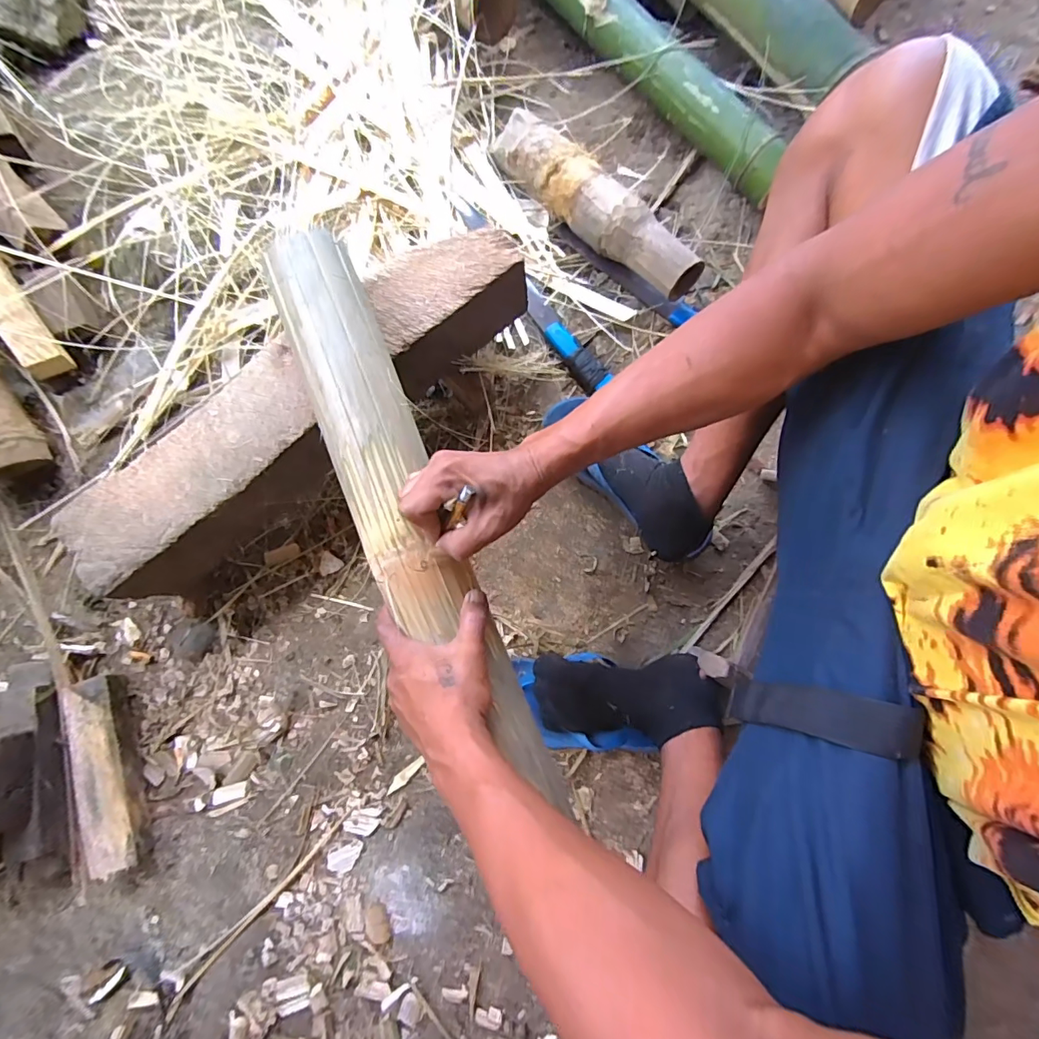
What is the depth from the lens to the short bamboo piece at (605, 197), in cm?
68.0
